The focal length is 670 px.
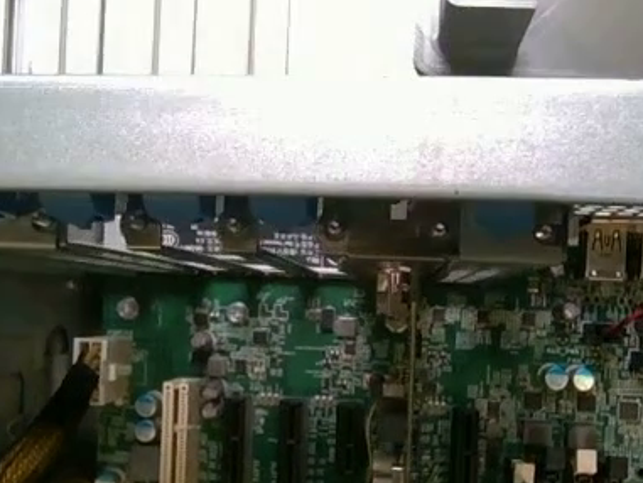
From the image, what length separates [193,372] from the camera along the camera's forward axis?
24.5cm

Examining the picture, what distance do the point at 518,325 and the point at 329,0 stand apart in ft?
0.482

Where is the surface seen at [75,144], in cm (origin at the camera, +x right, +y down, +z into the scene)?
(-3.5, -1.4, 9.7)

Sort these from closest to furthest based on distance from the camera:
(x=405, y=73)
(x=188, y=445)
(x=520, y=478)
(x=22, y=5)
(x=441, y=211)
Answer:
1. (x=441, y=211)
2. (x=520, y=478)
3. (x=188, y=445)
4. (x=405, y=73)
5. (x=22, y=5)

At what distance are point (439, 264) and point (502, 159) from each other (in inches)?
2.64

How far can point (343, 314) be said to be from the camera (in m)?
0.242

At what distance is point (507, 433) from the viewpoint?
23.0 cm

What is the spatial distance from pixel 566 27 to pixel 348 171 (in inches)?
7.84

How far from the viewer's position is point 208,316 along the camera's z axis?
0.247m

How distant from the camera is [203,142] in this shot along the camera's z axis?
95 millimetres

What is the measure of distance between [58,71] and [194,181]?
0.722 ft

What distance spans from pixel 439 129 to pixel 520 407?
0.167 m

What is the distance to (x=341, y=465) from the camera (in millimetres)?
228

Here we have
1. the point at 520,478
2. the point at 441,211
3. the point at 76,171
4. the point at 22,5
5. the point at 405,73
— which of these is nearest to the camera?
the point at 76,171

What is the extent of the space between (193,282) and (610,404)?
15.7 cm

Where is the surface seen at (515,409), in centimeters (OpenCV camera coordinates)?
(6.9, 6.0, 23.1)

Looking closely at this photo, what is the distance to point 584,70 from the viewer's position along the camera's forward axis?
0.830 ft

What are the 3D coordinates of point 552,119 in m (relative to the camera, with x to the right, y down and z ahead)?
(0.031, -0.016, 0.090)

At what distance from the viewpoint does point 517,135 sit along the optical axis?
3.54 inches

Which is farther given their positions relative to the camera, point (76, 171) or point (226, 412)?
point (226, 412)

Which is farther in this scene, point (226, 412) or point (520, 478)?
point (226, 412)

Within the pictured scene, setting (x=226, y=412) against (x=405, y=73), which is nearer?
(x=226, y=412)

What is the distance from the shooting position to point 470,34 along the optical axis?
0.778ft
